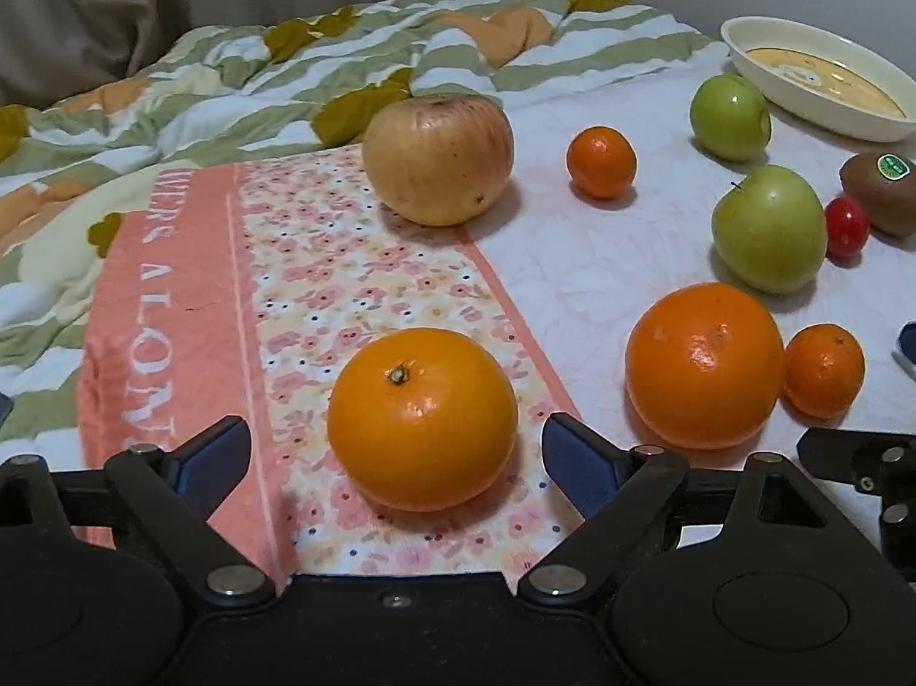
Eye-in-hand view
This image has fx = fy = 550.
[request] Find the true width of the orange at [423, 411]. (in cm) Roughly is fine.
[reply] 6 cm
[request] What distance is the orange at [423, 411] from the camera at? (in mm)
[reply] 149 mm
